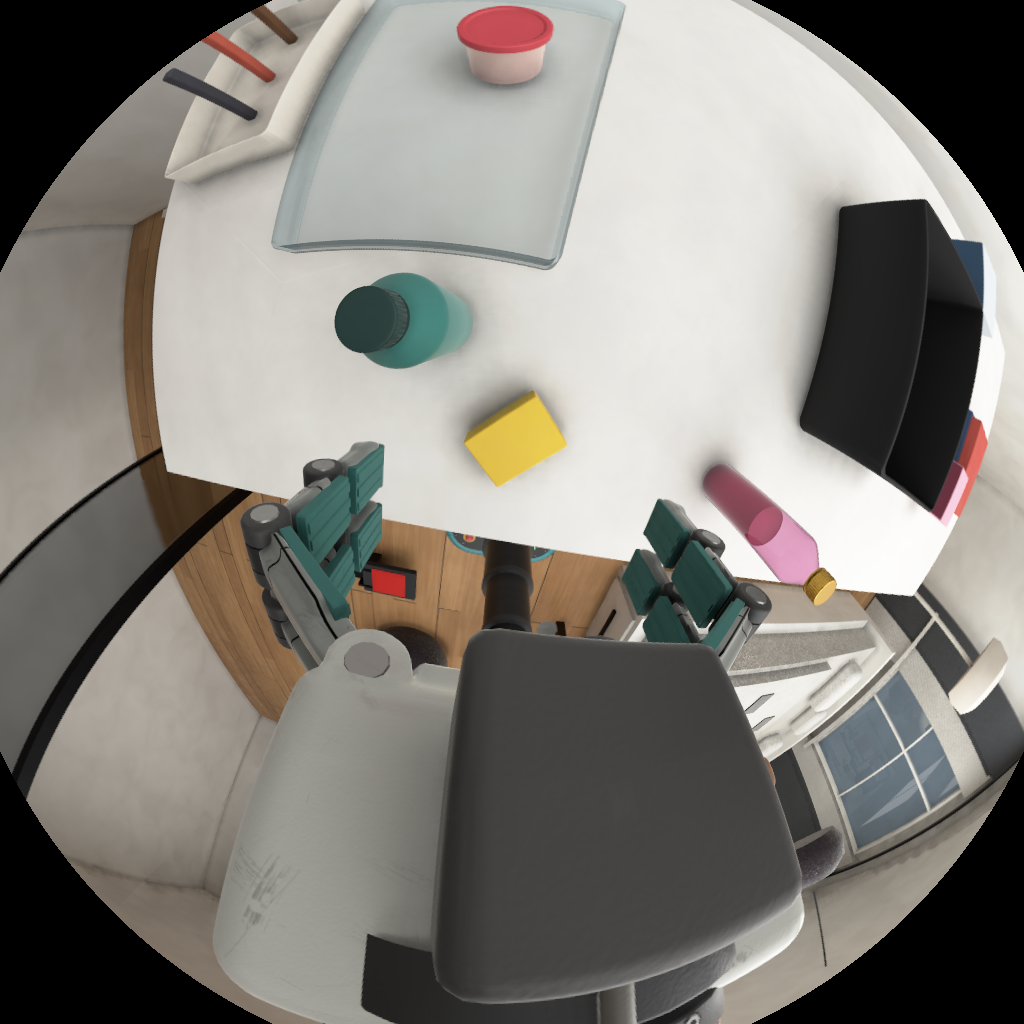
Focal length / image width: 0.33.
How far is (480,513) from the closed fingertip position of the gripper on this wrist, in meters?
0.190

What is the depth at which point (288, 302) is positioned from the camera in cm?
22.4

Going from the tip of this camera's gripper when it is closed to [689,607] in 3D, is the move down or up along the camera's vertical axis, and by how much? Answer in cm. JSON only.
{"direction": "down", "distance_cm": 3.1}

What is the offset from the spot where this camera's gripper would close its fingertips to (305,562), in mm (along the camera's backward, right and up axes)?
(85, -47, -8)

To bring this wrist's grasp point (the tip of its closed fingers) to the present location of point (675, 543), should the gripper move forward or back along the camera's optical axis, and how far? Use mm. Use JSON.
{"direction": "back", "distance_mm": 25}

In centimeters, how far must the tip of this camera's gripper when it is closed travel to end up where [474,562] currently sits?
154.2

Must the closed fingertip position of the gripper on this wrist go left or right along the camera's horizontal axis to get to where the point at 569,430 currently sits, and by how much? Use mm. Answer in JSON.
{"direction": "right", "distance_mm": 49}

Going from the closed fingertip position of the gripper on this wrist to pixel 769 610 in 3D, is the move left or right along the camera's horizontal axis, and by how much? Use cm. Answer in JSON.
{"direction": "right", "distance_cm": 7.9}

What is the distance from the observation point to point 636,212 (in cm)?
19.2

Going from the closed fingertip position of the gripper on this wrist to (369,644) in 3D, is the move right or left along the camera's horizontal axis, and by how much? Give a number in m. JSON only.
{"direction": "left", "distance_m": 0.026}

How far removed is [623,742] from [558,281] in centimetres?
29.2

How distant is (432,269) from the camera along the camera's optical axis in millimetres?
222

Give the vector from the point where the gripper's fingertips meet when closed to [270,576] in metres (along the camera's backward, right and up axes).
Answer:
(0.084, -0.059, -0.012)

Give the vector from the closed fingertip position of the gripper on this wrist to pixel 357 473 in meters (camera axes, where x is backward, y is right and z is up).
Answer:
(0.040, -0.055, 0.016)

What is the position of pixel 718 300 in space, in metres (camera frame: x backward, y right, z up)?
(-0.226, 0.186, 0.191)

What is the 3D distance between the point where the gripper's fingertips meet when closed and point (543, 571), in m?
1.576

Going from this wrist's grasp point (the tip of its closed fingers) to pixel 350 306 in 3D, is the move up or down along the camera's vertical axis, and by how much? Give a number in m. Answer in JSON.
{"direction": "up", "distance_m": 0.082}

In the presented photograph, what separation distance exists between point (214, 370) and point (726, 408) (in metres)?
0.537

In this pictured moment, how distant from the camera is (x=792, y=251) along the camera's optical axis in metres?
0.185

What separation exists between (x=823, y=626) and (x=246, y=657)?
185.29 inches
